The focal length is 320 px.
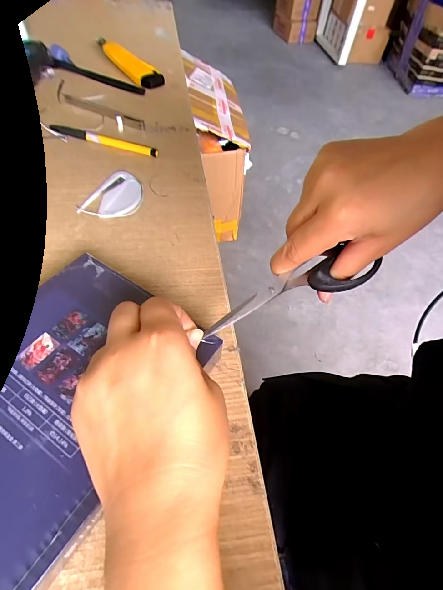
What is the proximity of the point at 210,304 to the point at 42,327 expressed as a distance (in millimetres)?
119

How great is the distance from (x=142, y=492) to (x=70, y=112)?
1.559ft

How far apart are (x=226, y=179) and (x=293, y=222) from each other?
94.9cm

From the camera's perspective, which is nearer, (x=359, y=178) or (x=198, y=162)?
(x=359, y=178)

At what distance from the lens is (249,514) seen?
18.0 centimetres

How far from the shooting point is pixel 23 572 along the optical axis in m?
0.14

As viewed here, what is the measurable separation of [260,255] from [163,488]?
4.061ft

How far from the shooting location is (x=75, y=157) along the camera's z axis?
36.3cm

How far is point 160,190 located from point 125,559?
0.31 meters

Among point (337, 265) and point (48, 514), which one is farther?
point (337, 265)

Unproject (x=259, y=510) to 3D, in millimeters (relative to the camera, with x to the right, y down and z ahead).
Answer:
(21, 121, 182)

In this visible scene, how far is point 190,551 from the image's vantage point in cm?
11.0

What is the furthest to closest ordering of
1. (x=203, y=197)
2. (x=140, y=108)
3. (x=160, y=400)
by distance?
(x=140, y=108)
(x=203, y=197)
(x=160, y=400)

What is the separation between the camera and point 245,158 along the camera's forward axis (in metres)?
1.06

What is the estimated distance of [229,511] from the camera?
18.0 cm

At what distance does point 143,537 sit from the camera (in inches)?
4.48

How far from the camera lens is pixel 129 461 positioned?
0.431ft

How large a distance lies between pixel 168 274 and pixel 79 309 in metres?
0.08

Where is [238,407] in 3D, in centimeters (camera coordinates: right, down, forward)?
(1.1, 7.5, 21.4)

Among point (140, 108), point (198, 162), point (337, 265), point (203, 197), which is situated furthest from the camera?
point (140, 108)

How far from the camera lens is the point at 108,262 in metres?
0.28

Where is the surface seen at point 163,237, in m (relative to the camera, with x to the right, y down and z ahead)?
(-0.054, -0.053, 0.303)
